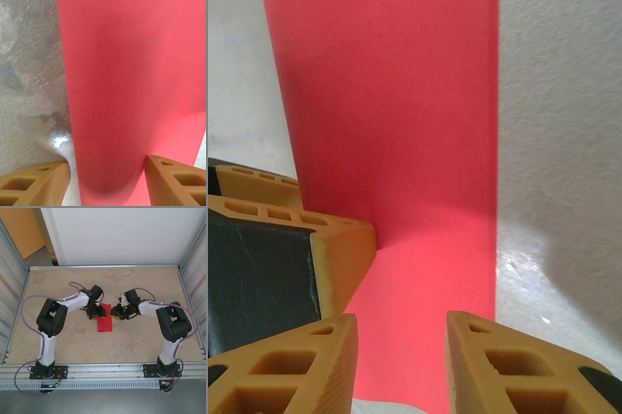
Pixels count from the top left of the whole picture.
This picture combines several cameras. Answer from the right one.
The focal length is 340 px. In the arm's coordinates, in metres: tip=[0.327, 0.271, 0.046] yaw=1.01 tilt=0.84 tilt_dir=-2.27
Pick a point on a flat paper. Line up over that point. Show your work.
Flat paper: pixel (411, 130)
Going straight down, the gripper lands at: (481, 278)
Error right in the image ~ -0.029 m
Error up in the image ~ 0.048 m
Image right, in the arm's axes = (cos(yaw), sin(yaw)) = (cos(1.01), sin(1.01)) = (0.532, 0.847)
Image up, in the arm's axes = (-sin(yaw), cos(yaw)) = (-0.847, 0.532)
Move = error right * image right + error up * image up = -0.029 * (0.532, 0.847) + 0.048 * (-0.847, 0.532) = (-0.056, 0.001) m
Target = tip + move = (0.327, 0.271) + (-0.056, 0.001) = (0.271, 0.272) m
Length of the move = sqrt((-0.056)**2 + 0.001**2) = 0.056 m
Lined up before moving (within 0.02 m)? 0.056 >= 0.02, so no
